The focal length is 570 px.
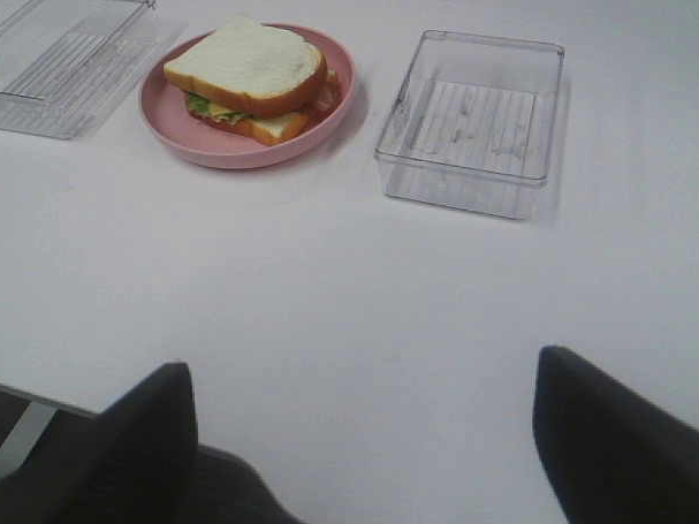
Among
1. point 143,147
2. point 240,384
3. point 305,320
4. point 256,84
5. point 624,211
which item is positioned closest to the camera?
point 240,384

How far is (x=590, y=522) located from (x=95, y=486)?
7.9 cm

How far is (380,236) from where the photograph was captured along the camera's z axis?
0.453 meters

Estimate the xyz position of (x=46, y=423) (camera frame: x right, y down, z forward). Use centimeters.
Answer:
(-19.0, 10.1, 37.0)

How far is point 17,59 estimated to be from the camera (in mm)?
639

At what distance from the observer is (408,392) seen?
37.1 centimetres

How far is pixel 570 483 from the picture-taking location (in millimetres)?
106

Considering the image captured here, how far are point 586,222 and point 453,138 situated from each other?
0.142 metres

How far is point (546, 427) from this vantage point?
0.115 m

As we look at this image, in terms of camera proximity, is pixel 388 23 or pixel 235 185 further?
pixel 388 23

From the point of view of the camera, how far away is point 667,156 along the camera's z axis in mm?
493

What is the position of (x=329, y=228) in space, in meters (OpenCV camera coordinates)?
(-0.016, -0.027, 0.462)

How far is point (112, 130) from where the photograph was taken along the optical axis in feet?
1.807

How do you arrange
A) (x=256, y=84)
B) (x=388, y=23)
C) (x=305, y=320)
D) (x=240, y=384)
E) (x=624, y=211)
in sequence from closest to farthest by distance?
(x=240, y=384) → (x=305, y=320) → (x=624, y=211) → (x=256, y=84) → (x=388, y=23)

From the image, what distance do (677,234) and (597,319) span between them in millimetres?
109

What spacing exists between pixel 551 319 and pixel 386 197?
0.541 ft

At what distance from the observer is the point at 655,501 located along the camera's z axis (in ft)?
0.259

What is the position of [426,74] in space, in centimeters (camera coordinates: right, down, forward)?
(7.8, -19.0, 57.9)

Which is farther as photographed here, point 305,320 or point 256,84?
point 256,84

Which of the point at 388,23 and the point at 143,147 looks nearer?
the point at 143,147

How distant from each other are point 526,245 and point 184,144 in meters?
0.312

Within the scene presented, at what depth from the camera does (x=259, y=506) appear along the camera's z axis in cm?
33.4
